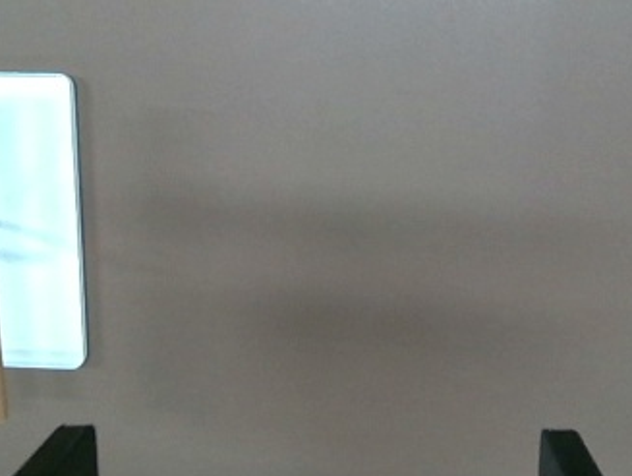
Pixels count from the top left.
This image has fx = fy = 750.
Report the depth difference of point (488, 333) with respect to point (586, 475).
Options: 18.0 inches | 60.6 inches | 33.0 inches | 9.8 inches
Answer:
18.0 inches
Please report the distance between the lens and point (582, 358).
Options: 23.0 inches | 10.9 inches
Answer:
23.0 inches
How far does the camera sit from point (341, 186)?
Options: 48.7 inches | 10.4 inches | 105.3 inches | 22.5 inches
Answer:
22.5 inches
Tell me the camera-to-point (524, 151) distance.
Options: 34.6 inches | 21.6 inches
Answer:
21.6 inches
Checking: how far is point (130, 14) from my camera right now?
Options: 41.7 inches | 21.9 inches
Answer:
21.9 inches
